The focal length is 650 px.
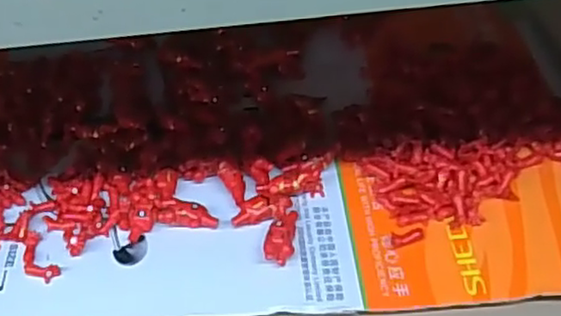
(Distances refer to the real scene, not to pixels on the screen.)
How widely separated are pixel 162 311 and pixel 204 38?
0.236 metres

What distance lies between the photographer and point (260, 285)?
0.403 metres

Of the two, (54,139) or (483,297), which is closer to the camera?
(483,297)

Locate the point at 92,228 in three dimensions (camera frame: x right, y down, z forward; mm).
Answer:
(-123, 46, 419)

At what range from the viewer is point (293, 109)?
47.8 centimetres

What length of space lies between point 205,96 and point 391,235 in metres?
0.167

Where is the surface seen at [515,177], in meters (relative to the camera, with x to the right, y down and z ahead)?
(0.148, 0.011, 0.442)

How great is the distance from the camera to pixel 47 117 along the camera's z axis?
477mm

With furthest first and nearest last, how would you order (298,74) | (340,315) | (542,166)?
(298,74) → (542,166) → (340,315)

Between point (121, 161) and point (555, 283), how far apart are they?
278 millimetres

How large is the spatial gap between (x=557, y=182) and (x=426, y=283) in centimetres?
11.7

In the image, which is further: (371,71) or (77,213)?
(371,71)

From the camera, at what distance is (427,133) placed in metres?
0.459

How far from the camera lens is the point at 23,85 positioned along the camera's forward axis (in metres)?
0.504

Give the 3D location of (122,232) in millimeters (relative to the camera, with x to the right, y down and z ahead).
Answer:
(-104, 49, 423)

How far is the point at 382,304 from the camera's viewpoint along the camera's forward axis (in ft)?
1.301

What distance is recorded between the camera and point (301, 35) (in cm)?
54.0

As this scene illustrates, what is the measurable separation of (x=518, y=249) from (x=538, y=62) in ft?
0.579

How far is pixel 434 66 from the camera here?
0.501 metres

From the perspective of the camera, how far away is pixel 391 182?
44.3 cm

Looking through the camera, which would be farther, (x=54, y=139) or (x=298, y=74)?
(x=298, y=74)

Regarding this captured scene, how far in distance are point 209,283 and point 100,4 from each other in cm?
22.3

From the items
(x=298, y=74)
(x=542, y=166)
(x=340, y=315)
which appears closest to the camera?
(x=340, y=315)
